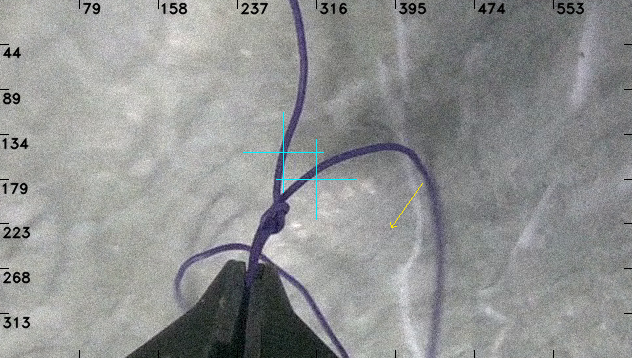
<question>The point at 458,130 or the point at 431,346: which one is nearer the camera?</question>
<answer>the point at 458,130</answer>
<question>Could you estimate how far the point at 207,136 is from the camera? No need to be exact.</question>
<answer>~17 cm</answer>
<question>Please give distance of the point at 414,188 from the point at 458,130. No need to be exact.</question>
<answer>~2 cm</answer>
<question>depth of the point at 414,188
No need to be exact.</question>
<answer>~17 cm</answer>
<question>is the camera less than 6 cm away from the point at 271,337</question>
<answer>nope</answer>
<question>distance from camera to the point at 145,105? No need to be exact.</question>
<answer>~17 cm</answer>
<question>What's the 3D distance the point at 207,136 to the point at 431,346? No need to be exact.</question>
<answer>~10 cm</answer>
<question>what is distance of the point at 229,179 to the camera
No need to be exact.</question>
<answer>~18 cm</answer>
